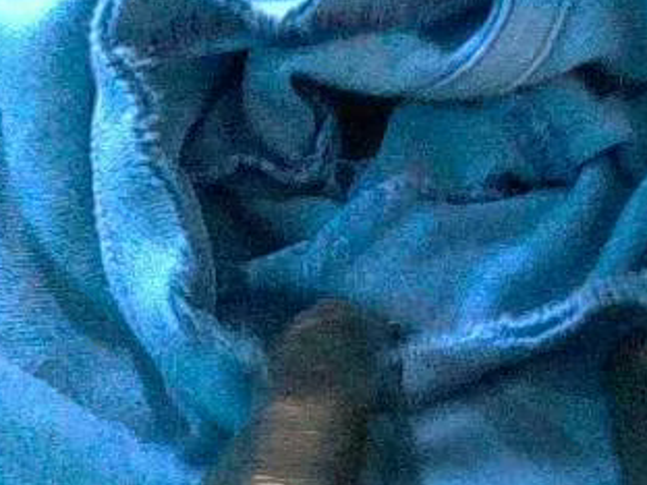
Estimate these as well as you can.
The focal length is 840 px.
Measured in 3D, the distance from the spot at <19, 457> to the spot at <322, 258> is 4.3 centimeters.
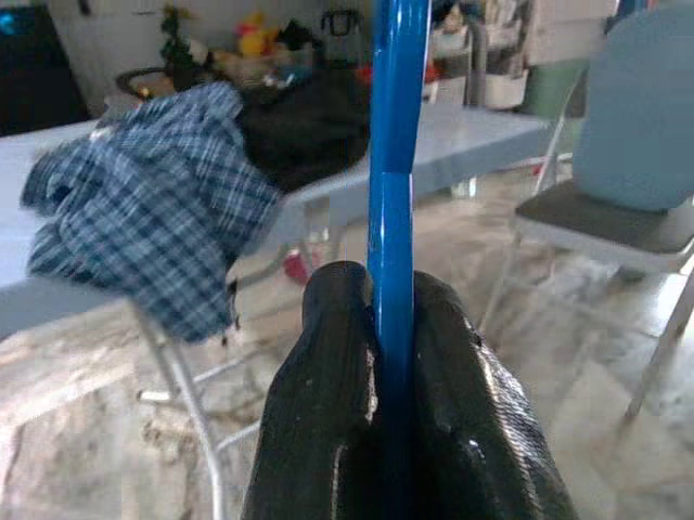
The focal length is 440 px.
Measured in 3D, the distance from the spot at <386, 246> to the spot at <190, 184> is 33.8 centimeters.
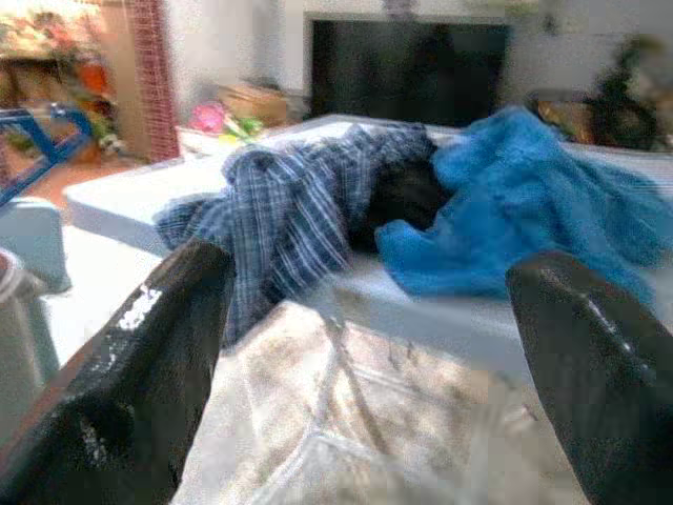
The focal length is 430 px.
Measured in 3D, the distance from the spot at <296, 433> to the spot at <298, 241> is 83.2 centimeters.
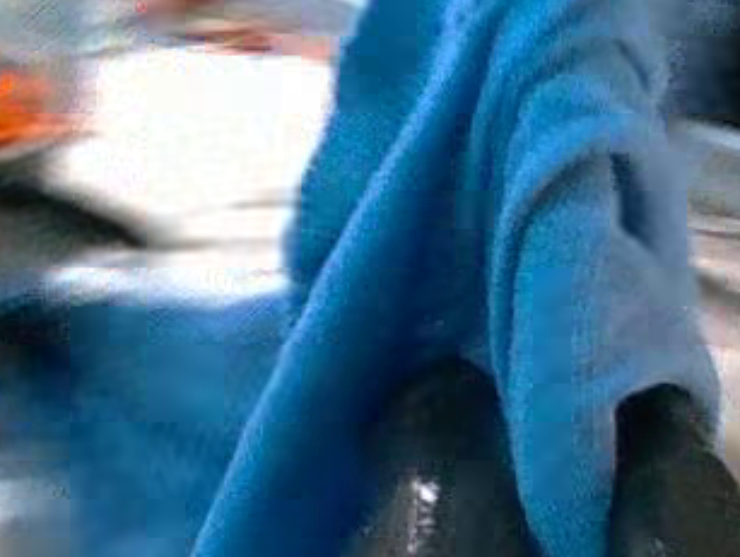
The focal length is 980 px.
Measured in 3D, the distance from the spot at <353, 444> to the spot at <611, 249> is 3.0 centimeters.
